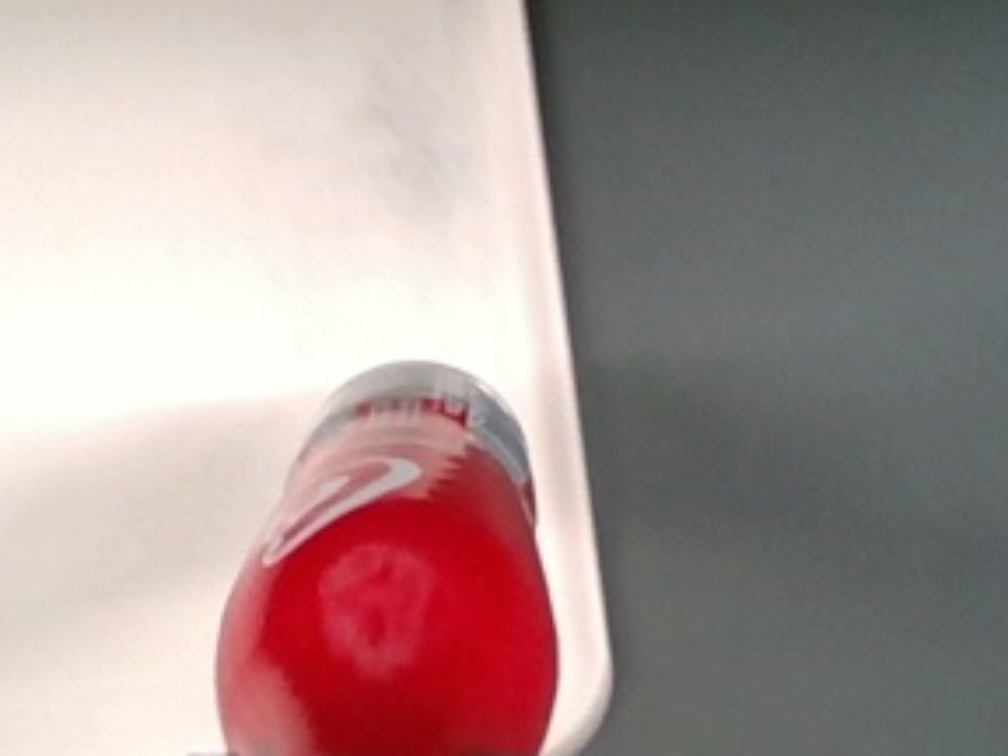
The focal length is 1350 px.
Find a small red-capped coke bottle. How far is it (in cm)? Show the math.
Location: (390, 635)
Endpoints: (228, 740), (539, 744)
Size in pixels = √((539 - 228)² + (744 - 740)²) = 311 px
Physical size ≈ 4.2 cm
Distance = focal length × physical size / size in pixels = 1350 × 4.2 / 311 = 18.2 cm
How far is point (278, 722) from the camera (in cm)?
16.4
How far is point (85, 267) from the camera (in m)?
0.41
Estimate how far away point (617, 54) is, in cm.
39.7
